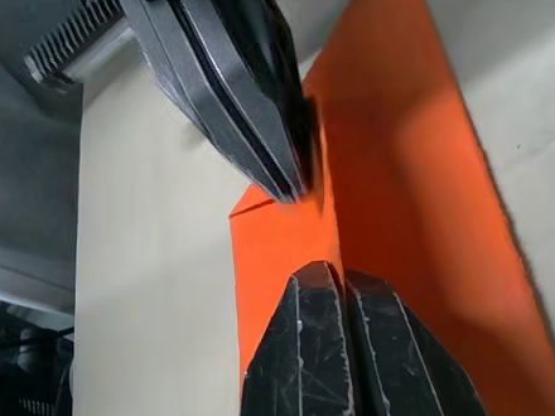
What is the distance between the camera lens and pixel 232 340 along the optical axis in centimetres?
12.8

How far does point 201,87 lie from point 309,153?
0.028 m

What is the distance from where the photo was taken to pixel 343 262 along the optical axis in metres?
0.112

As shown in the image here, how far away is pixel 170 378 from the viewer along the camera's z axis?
13.6cm

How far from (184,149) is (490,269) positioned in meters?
0.112

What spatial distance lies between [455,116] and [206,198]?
0.079 m

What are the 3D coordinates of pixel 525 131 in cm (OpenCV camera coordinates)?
(4.9, -1.5, 9.6)

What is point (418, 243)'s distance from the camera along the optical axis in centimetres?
10.3

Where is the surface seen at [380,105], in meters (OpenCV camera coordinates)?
(0.026, -0.025, 0.123)

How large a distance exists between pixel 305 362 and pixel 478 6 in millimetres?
94

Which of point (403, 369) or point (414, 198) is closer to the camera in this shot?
point (403, 369)

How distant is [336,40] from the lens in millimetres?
143

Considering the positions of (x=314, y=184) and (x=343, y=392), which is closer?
(x=343, y=392)

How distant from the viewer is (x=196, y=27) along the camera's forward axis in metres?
0.108

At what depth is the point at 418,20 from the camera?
12.6 cm

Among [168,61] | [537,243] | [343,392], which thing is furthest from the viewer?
[168,61]

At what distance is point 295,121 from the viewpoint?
10.9 centimetres
